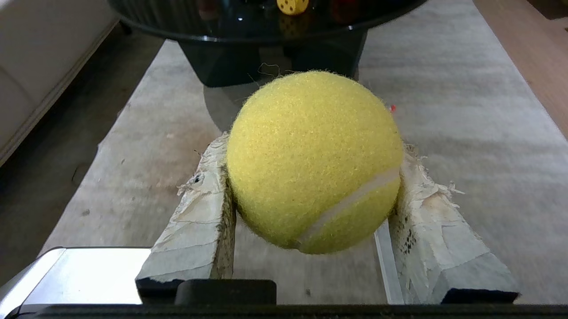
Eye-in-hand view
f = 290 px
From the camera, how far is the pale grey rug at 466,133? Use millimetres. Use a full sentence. In camera coordinates, the pale grey rug at 466,133 has a depth of 931 millimetres.
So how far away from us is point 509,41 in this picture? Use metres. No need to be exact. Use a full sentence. In camera coordinates, point 509,41 has a depth of 1.21 metres.
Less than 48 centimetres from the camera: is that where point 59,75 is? No
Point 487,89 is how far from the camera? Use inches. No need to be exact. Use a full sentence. Point 487,89 sits 41 inches from the camera.
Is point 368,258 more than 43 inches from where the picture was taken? No
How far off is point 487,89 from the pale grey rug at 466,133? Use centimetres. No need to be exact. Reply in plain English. Straight-line distance, the pale grey rug at 466,133 to point 487,89: 26 centimetres.
